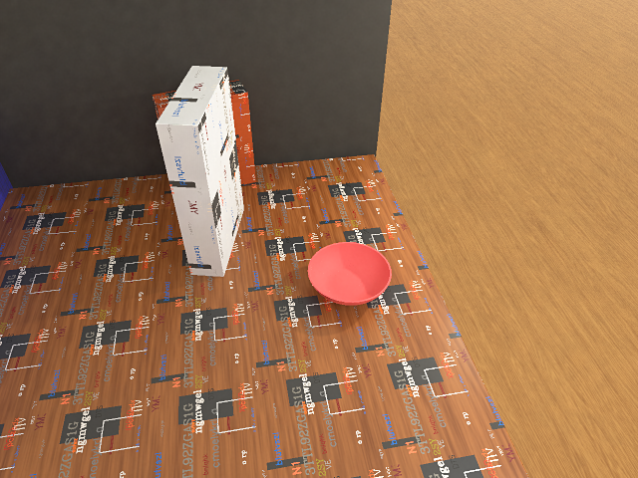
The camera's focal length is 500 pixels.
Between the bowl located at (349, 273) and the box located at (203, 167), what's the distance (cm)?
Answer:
32.2cm
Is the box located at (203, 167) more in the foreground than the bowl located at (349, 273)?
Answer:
yes
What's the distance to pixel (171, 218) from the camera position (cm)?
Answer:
101.0cm
